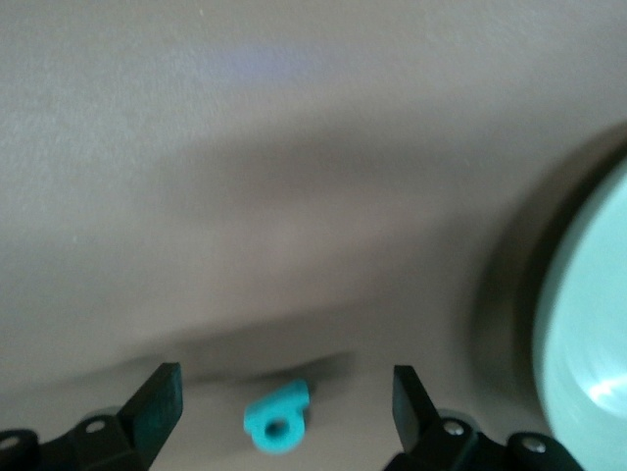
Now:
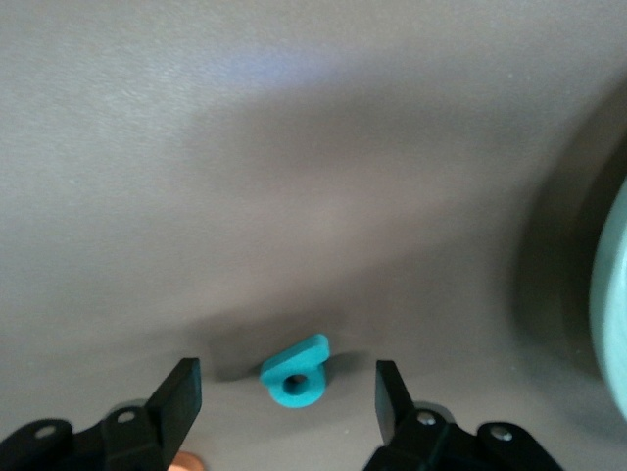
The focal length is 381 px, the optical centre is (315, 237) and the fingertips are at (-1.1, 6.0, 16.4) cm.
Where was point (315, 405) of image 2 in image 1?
[294, 450]
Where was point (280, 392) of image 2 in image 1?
[262, 436]
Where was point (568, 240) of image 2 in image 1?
[520, 278]
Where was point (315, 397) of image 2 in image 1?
[295, 443]
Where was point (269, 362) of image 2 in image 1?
[251, 406]
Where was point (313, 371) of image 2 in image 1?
[293, 415]
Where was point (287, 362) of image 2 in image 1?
[268, 406]
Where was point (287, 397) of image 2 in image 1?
[268, 443]
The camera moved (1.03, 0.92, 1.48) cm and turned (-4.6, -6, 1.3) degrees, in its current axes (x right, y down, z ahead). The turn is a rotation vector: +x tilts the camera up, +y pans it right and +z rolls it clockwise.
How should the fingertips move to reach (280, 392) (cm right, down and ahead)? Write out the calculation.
In image 1: (262, 436)
Lens distortion: small
Without the rotation = (262, 436) rotated by (4.6, 6, -1.3) degrees = (307, 398)
Shift in x = 307 - 280 = 27 px
Pixels from centre = 307 - 315 = -8 px
Depth = (focal length * move right - pixels from centre * move ahead) / shift = (381 * 1.03 - (-8) * 1.48) / 27 = (392.43 - (-11.84)) / 27 = 404.27 / 27 = 15.0 cm
Right of the camera = (x - centre x) * depth / focal length = (280 - 315) * 15.0 / 381 = -1.4 cm
Down from the camera = (y - centre y) * depth / focal length = (392 - 237) * 15.0 / 381 = 6.1 cm
Offset = (right, down, depth) - fingertips = (-1.4, 6.1, 15.0) - (-1.1, 6.0, 16.4) = (-0.3, 0.1, -1.4) cm
Between the fingers? yes
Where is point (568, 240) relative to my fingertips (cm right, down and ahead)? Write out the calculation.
In image 1: (520, 278)
Lens distortion: small
Without the rotation = (520, 278) rotated by (4.6, 6, -1.3) degrees = (574, 244)
Shift in x = 574 - 568 = 6 px, too small to triangulate
Depth by eye ~ 14.7 cm
Right of the camera = (x - centre x) * depth / focal length = (568 - 315) * 14.7 / 381 = 9.8 cm
Down from the camera = (y - centre y) * depth / focal length = (240 - 237) * 14.7 / 381 = 0.1 cm
Offset = (right, down, depth) - fingertips = (9.8, 0.1, 14.7) - (-1.1, 6.0, 16.4) = (10.9, -5.9, -1.7) cm
Between the fingers? no
